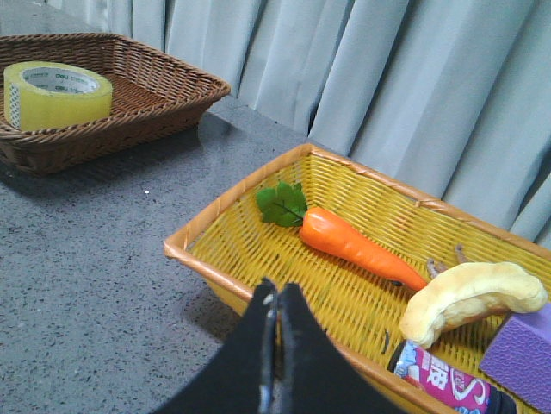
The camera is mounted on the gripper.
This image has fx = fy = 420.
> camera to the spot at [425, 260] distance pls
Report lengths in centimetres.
47.7 centimetres
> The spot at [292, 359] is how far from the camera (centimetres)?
7.7 centimetres
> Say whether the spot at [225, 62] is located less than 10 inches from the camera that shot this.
no
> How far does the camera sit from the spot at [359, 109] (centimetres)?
67.2 centimetres
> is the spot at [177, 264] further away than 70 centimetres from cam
no
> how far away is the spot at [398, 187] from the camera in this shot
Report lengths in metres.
0.489 metres
